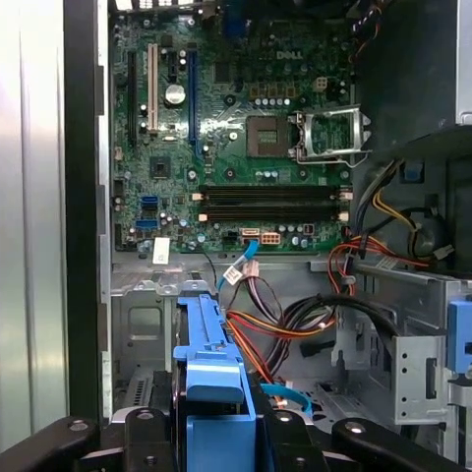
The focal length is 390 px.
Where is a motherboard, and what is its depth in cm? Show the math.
Pixel: (215, 169)
Endpoints: (231, 21), (231, 251)
Apparent size = 251 - 21 = 230 px
Real size: about 23.5 cm
Depth = focal length * real size / apparent size = 390 * 23.5 / 230 = 39.8 cm
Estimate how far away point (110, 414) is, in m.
0.26
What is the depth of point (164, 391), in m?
0.13
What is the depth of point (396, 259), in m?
0.36
